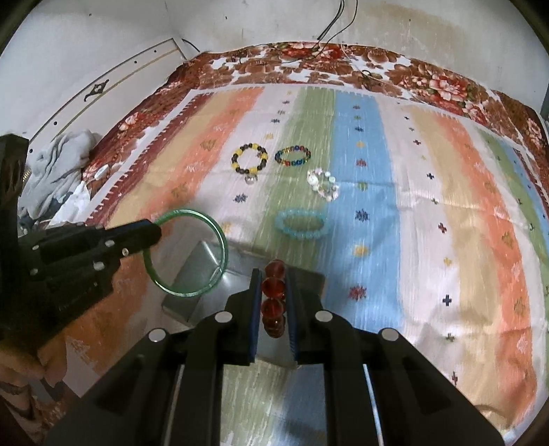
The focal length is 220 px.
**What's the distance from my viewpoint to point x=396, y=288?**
230 millimeters or so.

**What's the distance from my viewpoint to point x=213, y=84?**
689 millimeters or so.

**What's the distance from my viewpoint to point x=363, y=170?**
352 millimeters or so.

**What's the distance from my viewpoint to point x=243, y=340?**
66 millimeters or so.

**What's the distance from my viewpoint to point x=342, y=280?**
251 millimeters or so.

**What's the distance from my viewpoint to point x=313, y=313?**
78 millimeters or so.

